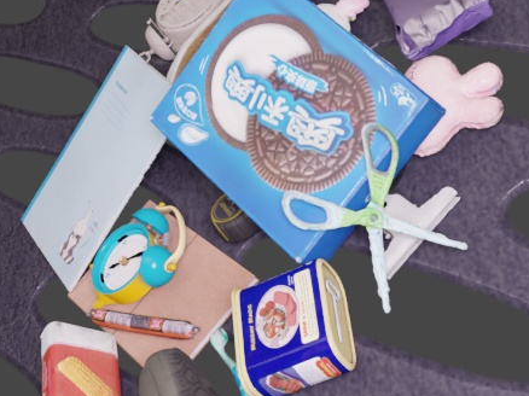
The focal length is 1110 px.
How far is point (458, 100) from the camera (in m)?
1.03
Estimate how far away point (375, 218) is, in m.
0.98
